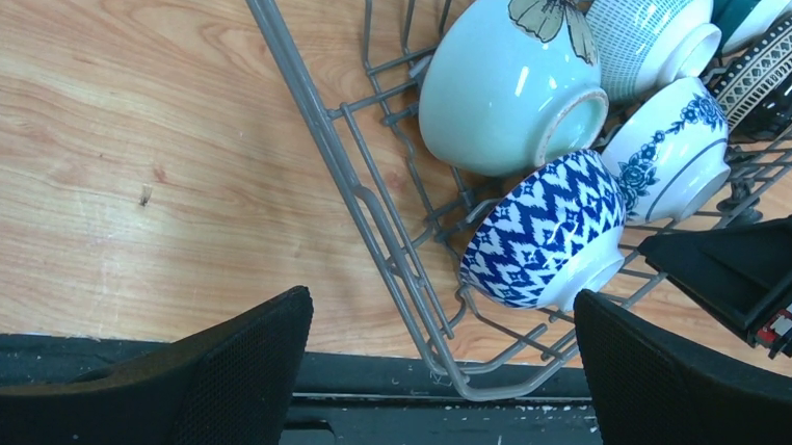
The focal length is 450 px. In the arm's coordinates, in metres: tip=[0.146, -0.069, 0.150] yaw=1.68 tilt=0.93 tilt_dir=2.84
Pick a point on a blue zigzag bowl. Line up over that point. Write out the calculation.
Blue zigzag bowl: pixel (542, 255)
Where the gripper would land: (329, 256)
Gap right in the image ≈ 0.088 m
Gap up in the image ≈ 0.007 m
Image right, in the arm's axes = (cos(yaw), sin(yaw)) = (cos(1.68), sin(1.68)) = (-0.109, 0.994)
Image up, in the arm's axes = (-sin(yaw), cos(yaw)) = (-0.994, -0.109)
Move = gap right · image right + gap up · image up = 0.088 · (-0.109, 0.994) + 0.007 · (-0.994, -0.109) = (-0.017, 0.087) m
Target = tip + move = (0.146, -0.069) + (-0.017, 0.087) = (0.129, 0.018) m
Distance to move = √((-0.017)² + 0.087²) = 0.089 m
Lined up to begin with (within 0.02 m)? 0.089 ≥ 0.02, so no
